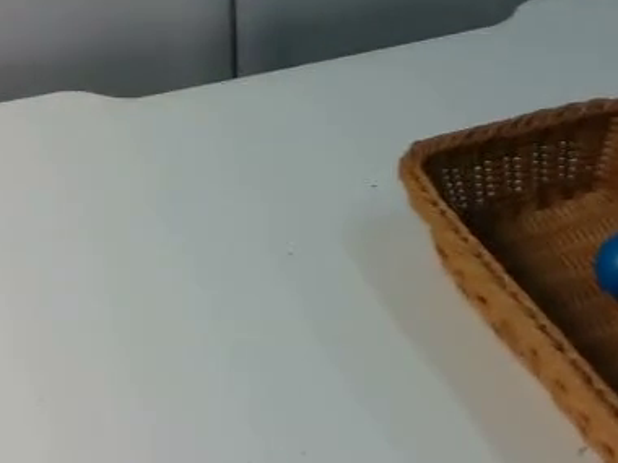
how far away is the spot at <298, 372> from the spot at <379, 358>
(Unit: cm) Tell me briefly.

Looks like 5.0 cm.

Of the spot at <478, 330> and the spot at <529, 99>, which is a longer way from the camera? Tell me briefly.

It would be the spot at <529, 99>.

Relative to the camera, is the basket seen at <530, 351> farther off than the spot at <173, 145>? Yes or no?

no

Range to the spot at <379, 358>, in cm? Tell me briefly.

Estimated at 59.0 cm.

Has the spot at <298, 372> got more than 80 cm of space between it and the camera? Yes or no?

no

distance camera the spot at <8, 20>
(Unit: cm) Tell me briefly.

Its depth is about 79.8 cm.

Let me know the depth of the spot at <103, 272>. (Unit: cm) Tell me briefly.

64.2 cm, roughly.

